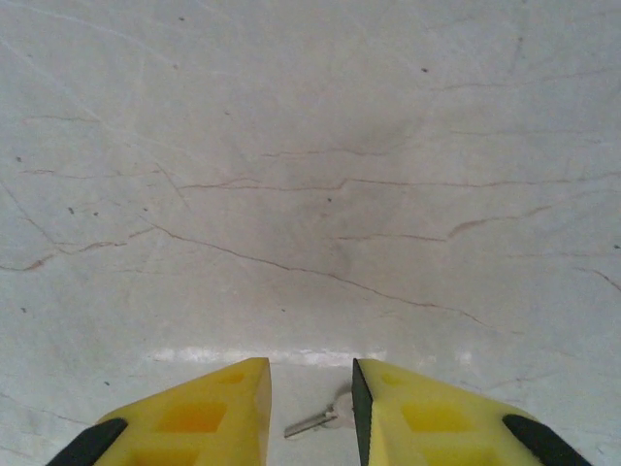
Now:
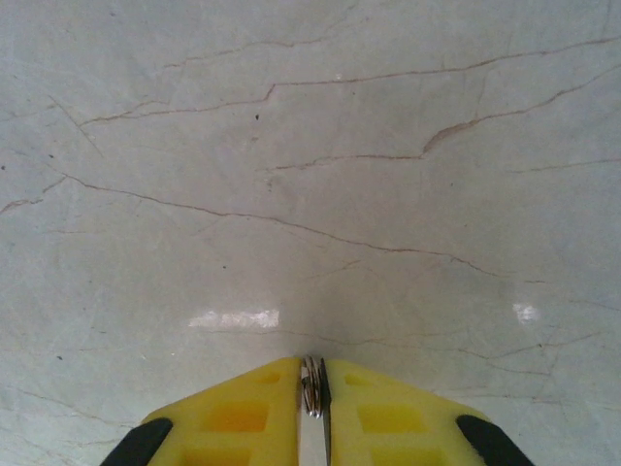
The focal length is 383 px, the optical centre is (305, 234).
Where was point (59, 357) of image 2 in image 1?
[106, 383]
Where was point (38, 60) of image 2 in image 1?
[153, 136]
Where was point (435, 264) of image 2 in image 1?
[449, 317]
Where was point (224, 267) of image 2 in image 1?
[283, 310]
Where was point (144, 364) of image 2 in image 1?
hidden
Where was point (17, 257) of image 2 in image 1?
[88, 290]
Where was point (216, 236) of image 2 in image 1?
[281, 285]
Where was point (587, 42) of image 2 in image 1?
[555, 180]
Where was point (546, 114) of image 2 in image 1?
[530, 221]
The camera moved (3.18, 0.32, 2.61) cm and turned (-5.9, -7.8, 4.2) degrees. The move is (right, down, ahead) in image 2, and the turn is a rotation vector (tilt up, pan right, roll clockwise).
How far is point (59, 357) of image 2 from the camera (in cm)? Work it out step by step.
Match in image 1: (106, 383)
Lens distortion: small
Corrected for the turn = (106, 383) rotated by (5.9, 7.8, -4.2) degrees = (182, 343)
Shift in x = 182 - 59 = 123 px
Pixels from centre = 182 - 305 = -123 px
Depth = (focal length · move right - pixels from centre · move ahead) / shift = (383 · 3.18 - (-123) · 2.61) / 123 = (1217.94 - (-321.03)) / 123 = 1538.97 / 123 = 12.5 cm
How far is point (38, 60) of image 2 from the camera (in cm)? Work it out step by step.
Match in image 1: (153, 136)
Lens distortion: small
Corrected for the turn = (153, 136) rotated by (5.9, 7.8, -4.2) degrees = (199, 108)
Shift in x = 199 - 38 = 161 px
Pixels from centre = 199 - 305 = -106 px
Depth = (focal length · move right - pixels from centre · move ahead) / shift = (383 · 3.18 - (-106) · 2.61) / 161 = (1217.94 - (-276.66)) / 161 = 1494.6 / 161 = 9.3 cm
